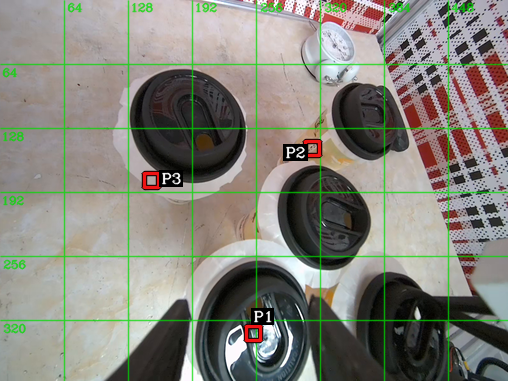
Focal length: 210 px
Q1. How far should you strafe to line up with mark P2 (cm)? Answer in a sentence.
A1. The lateral shift required before the jaws line up with mark P2 is 9 centimetres right.

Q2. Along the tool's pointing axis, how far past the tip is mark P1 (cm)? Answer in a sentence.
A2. The forward offset of mark P1 from the gripper's fingertips along the approach axis is 2 centimetres.

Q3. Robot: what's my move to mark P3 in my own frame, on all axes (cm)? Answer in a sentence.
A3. To bring the fingertips to mark P3, the gripper must move 7 centimetres left, 2 centimetres up and 8 centimetres forward.

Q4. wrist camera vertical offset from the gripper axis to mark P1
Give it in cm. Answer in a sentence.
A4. The gripper's vertical error to mark P1, expressed in its own frame, is 6 centimetres down.

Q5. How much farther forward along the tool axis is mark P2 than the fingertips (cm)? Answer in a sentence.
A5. The forward offset of mark P2 from the gripper's fingertips along the approach axis is 22 centimetres.

